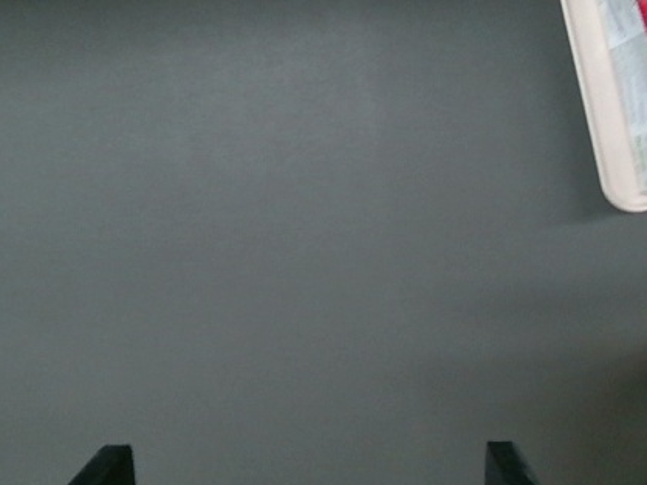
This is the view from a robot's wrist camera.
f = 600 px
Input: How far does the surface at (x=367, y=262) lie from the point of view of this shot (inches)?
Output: I'd say 24.9 inches.
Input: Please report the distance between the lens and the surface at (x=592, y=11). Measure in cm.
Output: The camera is 55.8 centimeters from the surface at (x=592, y=11).
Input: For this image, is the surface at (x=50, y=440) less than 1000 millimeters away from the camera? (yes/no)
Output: Yes.
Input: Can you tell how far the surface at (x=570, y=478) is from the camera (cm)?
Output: The surface at (x=570, y=478) sits about 63.0 centimeters away.
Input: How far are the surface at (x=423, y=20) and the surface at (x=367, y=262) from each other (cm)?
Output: About 24.7 centimeters apart.
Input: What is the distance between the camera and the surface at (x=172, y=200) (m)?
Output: About 0.658 meters.
